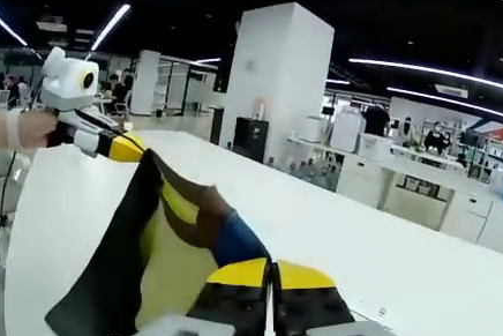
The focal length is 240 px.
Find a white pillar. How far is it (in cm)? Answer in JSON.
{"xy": [284, 43], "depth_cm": 281.4}
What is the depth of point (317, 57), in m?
3.251
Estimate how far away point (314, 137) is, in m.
2.676
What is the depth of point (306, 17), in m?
2.907
